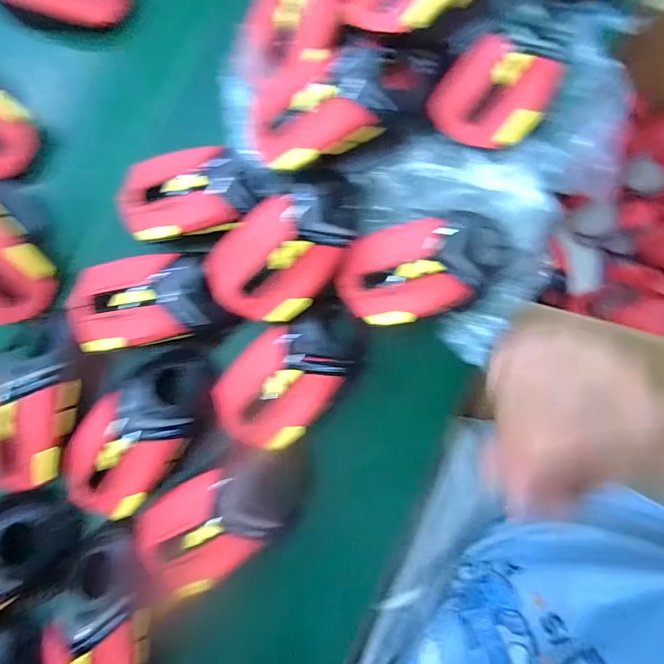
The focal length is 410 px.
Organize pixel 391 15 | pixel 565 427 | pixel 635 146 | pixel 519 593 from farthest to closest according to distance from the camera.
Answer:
1. pixel 635 146
2. pixel 519 593
3. pixel 391 15
4. pixel 565 427

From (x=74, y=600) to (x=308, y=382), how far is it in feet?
0.671

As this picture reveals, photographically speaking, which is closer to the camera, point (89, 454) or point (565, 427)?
point (565, 427)

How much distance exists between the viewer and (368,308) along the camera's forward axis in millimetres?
287

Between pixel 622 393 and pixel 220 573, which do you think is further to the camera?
pixel 220 573

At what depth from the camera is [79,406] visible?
28.2 cm

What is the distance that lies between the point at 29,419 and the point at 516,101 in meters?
0.386

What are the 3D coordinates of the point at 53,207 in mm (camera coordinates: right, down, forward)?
(-216, -97, 307)

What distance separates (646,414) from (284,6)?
324 mm

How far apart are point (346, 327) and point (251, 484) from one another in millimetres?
125

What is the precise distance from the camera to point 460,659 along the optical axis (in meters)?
0.310

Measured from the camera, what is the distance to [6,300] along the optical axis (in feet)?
0.923

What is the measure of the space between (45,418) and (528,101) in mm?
385

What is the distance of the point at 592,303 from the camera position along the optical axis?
0.570m

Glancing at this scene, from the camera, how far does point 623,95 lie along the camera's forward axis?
26.8cm

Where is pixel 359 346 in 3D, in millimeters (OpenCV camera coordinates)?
(20, 10, 303)

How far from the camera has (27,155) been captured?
0.297 m

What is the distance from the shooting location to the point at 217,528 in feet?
0.911

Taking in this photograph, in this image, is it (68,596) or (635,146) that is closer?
(68,596)

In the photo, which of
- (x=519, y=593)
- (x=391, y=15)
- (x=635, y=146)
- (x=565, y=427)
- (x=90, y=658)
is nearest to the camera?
(x=565, y=427)

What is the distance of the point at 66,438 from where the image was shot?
0.924 feet

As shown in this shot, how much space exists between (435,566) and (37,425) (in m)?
0.330

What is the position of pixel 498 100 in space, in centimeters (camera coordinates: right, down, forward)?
(11.4, -15.9, 26.3)
